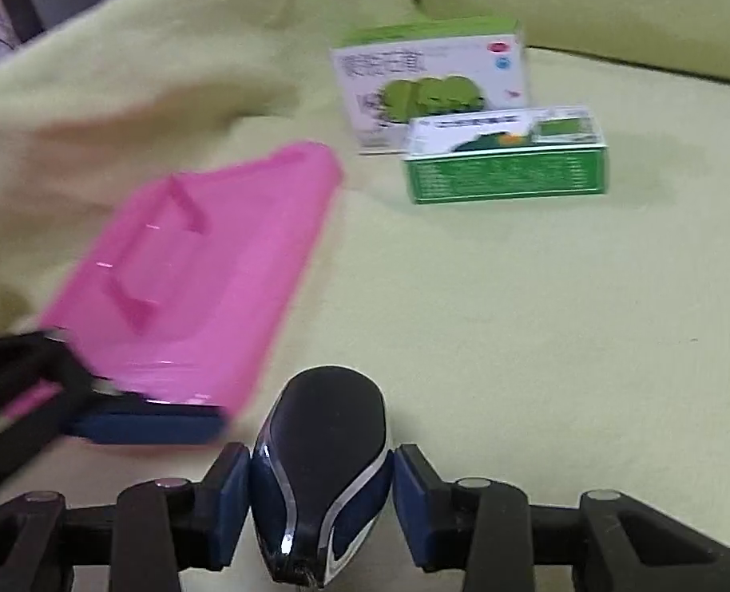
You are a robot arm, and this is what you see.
<question>Estimate the distance that separates pixel (482, 379) and the pink tray seen at (207, 273). [inches] A rough figure will do. Digits only. Not visible? Then just say "absent".</question>
<answer>7</answer>
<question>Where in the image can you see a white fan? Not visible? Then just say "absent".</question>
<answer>absent</answer>
<question>Pixel (387, 184) vs the green box seen at (501, 164): is the first one nearer the camera? Return a boolean. Not visible? Then just say "absent".</question>
<answer>False.</answer>
<question>In this photo, does pixel (462, 88) lie less than 6.1 inches from the point the shot was taken from? Return a boolean.</question>
<answer>False</answer>
